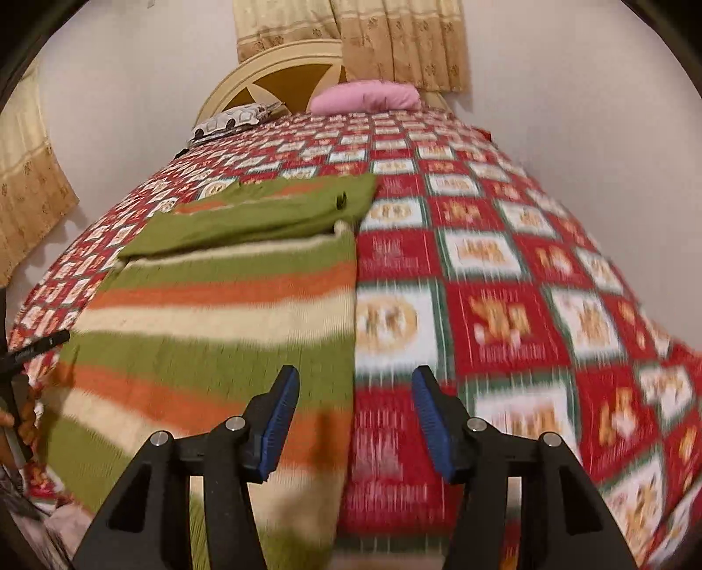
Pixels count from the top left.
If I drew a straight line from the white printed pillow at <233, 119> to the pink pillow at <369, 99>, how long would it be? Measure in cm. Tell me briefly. 81.1 centimeters or so.
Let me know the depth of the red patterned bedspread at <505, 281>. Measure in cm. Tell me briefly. About 21.8 centimeters from the camera.
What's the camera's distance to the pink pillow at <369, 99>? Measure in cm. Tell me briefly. It's roughly 100.1 centimeters from the lens.
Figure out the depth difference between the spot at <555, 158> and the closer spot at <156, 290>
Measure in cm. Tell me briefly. 89.1 centimeters behind.
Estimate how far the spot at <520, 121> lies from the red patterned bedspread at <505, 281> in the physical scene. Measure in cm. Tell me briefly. Looks like 194.9 centimeters.
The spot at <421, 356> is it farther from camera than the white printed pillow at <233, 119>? no
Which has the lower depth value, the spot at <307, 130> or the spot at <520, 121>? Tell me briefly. The spot at <307, 130>, by the look of it.
